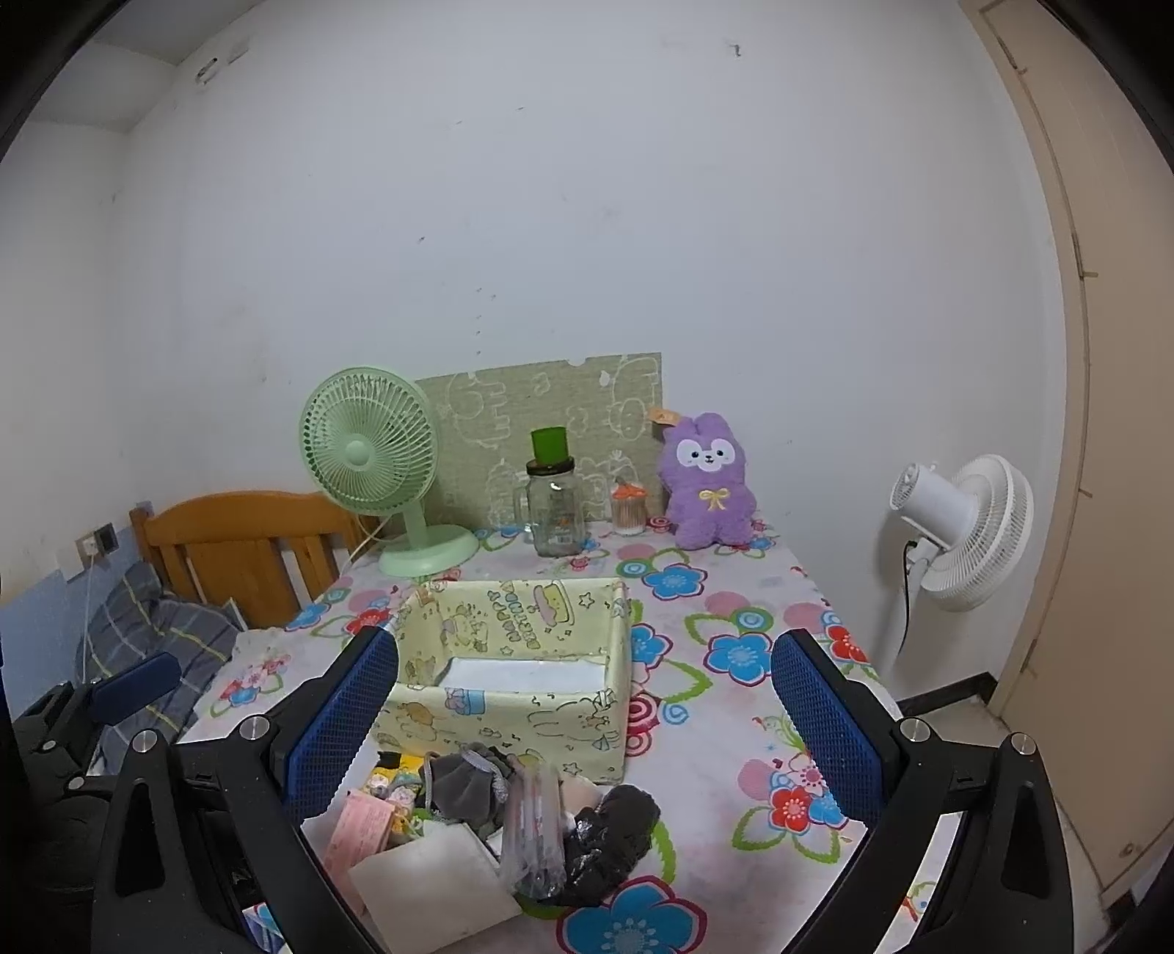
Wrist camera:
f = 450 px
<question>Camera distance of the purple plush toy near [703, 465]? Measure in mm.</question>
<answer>Roughly 656 mm.</answer>
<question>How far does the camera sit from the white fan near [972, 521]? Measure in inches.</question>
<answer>Roughly 21.6 in.</answer>
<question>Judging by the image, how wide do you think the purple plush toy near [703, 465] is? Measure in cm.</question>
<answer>Roughly 11.9 cm.</answer>
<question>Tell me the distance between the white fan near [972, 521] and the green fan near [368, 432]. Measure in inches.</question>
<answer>Roughly 37.1 in.</answer>
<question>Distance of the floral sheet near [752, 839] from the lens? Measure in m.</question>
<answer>Roughly 0.221 m.</answer>
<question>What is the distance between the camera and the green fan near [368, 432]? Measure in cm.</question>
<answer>Roughly 54.4 cm.</answer>
